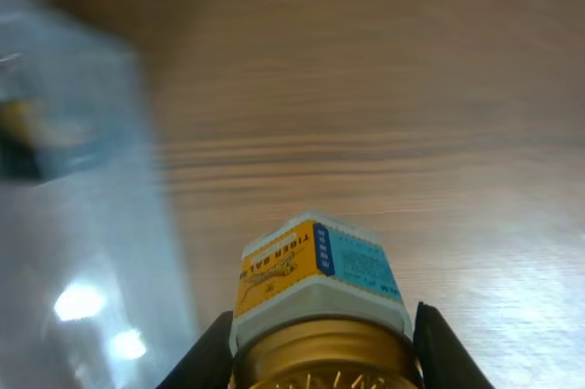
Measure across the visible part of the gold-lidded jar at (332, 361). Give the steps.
True size ≈ 3.6 cm
Opposite edges: (236, 361), (417, 361)
Size in pixels = 417 - 236 = 181 px
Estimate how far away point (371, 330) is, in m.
0.074
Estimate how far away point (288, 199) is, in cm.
27.6
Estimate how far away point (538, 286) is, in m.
0.271
